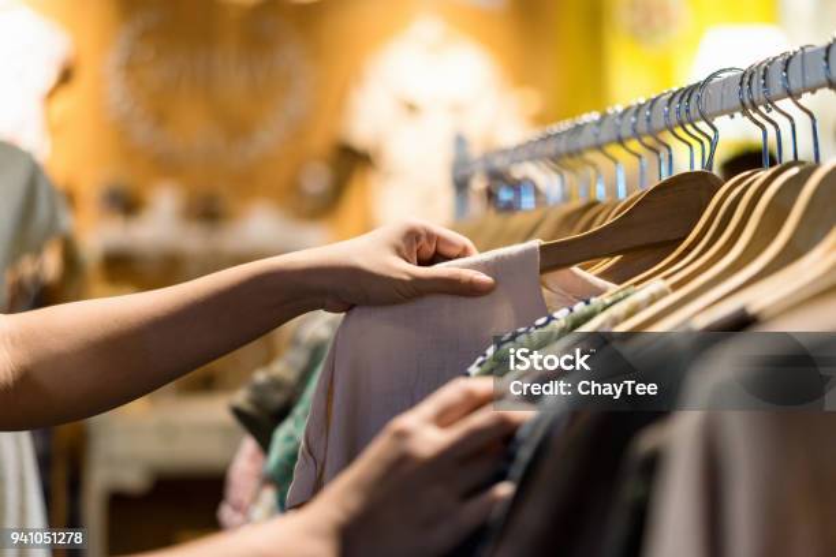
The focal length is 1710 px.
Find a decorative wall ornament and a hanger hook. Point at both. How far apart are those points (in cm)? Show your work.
Decorative wall ornament: pixel (206, 88), depth ≈ 444.3 cm
Hanger hook: pixel (798, 104), depth ≈ 141.0 cm
Offset across the image ≈ 93.3 cm
Depth offset = 444.3 - 141.0 = 303.3 cm
Total distance = √(offset across the image² + depth offset²) = √(93.3² + 303.3²) = 317.3 cm
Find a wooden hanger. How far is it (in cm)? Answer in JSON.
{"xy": [638, 223], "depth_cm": 142.3}
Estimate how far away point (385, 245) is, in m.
1.43
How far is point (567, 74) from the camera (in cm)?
449.8
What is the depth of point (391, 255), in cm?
141.6
